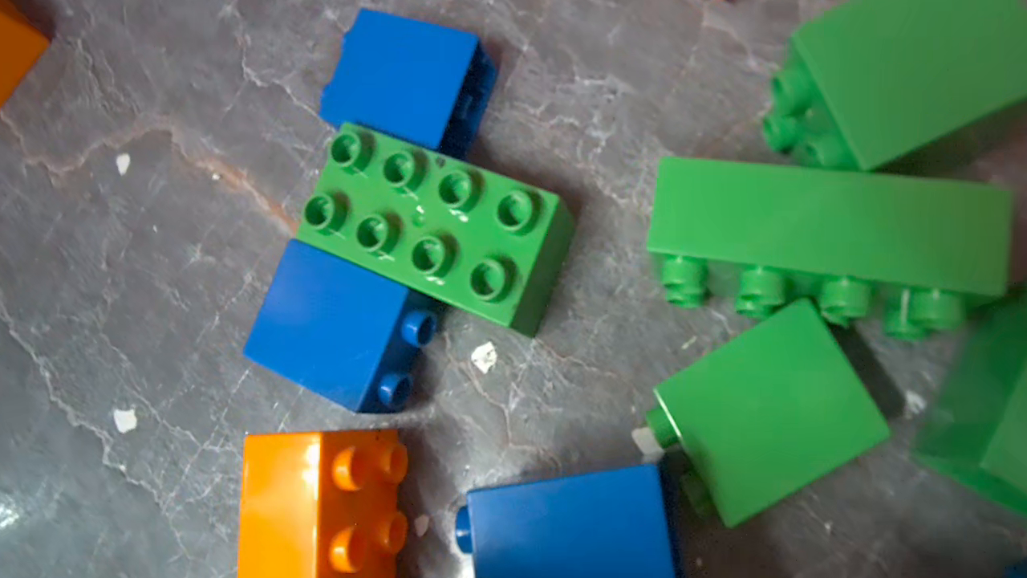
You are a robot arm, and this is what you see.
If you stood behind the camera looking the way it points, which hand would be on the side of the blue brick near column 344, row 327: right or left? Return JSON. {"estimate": "left"}
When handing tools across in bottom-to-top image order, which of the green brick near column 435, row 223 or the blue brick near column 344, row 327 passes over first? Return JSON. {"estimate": "the blue brick"}
